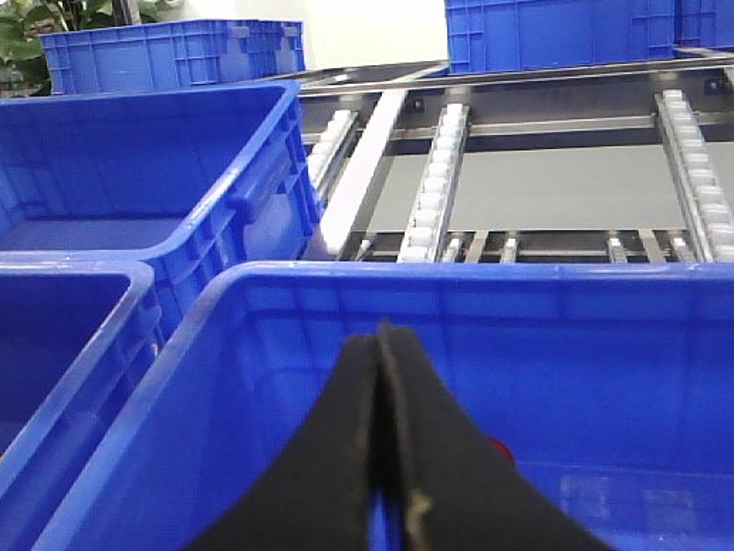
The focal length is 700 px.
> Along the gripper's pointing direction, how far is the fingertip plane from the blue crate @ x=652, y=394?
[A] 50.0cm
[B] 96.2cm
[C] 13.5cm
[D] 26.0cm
D
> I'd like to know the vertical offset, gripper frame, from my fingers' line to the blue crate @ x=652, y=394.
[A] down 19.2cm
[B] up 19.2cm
A
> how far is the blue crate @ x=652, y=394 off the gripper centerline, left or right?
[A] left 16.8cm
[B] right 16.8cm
B
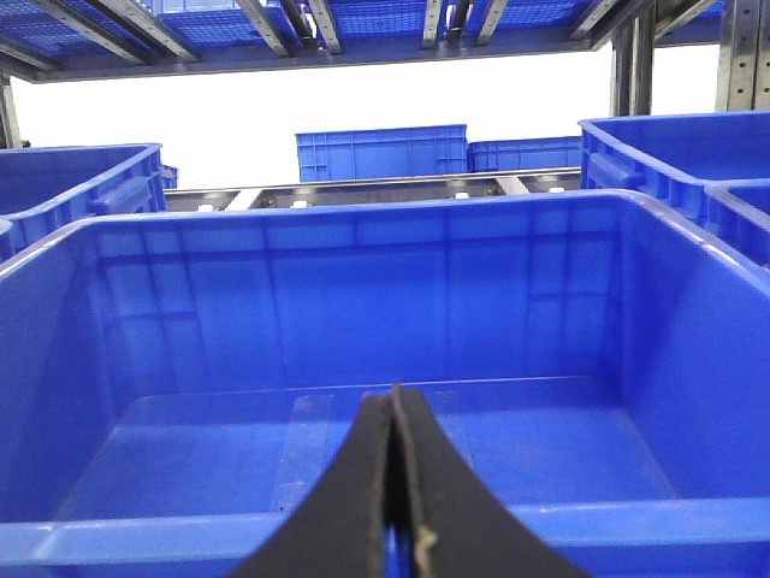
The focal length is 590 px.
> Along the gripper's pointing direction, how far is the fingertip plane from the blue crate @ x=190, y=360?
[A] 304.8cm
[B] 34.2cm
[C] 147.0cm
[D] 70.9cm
B
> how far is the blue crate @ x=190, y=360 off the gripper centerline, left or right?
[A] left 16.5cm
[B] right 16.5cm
A
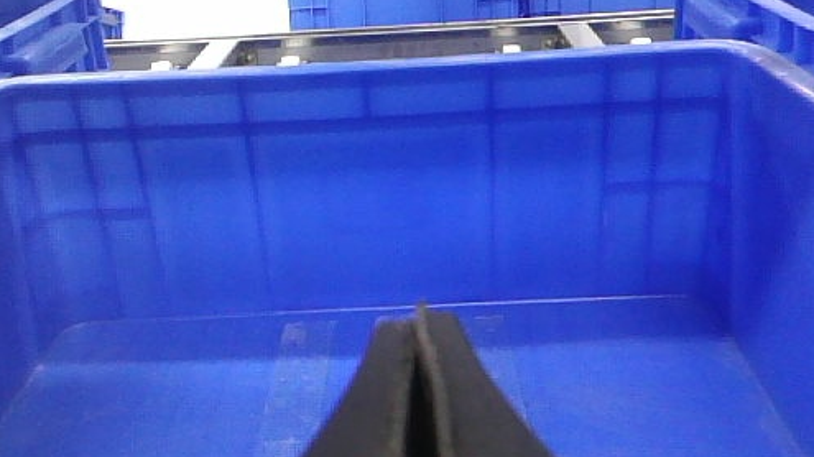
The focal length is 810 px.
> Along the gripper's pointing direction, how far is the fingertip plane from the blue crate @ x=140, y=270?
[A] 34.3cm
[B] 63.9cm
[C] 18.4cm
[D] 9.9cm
A
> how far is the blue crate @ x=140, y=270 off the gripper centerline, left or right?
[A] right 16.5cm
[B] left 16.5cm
B
